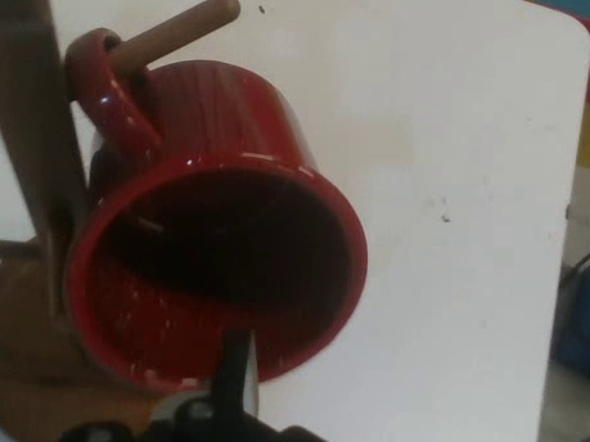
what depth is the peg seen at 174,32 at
About 24.5 cm.
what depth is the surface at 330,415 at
About 49.6 cm.
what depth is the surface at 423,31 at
About 64.8 cm.
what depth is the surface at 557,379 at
About 112.2 cm.
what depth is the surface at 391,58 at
About 63.1 cm.
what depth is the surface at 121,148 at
About 24.8 cm.
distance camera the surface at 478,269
About 55.8 cm.
